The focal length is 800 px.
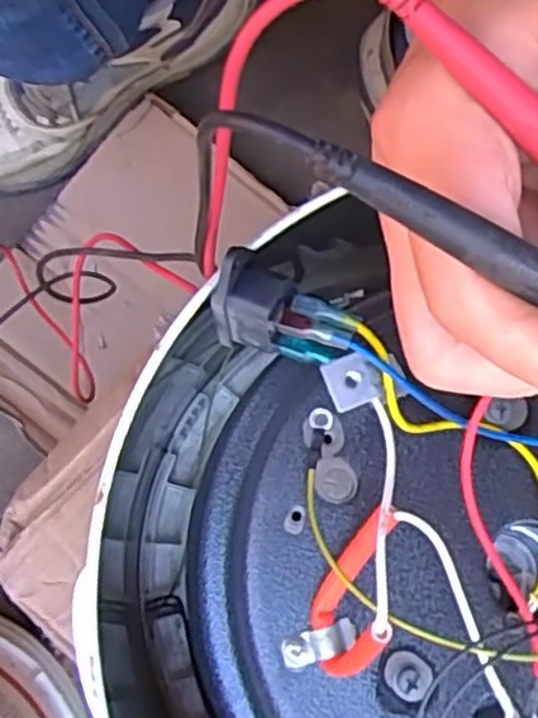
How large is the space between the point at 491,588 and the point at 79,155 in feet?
1.58

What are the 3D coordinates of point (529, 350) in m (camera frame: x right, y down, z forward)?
(0.052, -0.002, 0.160)

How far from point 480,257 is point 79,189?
19.89 inches

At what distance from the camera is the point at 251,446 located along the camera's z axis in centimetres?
28.0

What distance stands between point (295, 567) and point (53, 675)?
381 mm

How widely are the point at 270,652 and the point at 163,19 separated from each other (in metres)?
0.40

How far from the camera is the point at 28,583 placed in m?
0.44

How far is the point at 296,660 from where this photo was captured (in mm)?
253

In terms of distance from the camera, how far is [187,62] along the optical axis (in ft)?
1.97

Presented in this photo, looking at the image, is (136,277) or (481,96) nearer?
(481,96)

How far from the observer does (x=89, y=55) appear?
0.45m

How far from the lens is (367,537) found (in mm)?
246

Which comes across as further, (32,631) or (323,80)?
(323,80)

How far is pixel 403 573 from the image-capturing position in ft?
0.85

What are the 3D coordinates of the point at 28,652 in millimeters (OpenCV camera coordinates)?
(-167, 203, 567)

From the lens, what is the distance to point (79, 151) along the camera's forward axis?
0.62 m

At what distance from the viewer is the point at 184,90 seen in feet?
2.08

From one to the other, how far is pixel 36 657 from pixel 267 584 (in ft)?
1.23

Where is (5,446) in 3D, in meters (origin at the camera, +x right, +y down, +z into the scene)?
(-0.205, 0.067, 0.627)

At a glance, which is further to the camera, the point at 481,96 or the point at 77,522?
the point at 77,522

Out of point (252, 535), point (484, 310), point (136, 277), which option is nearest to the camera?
point (484, 310)

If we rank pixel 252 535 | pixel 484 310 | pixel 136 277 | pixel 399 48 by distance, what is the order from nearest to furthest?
pixel 484 310 < pixel 252 535 < pixel 399 48 < pixel 136 277

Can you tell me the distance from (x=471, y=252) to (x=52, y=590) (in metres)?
0.36
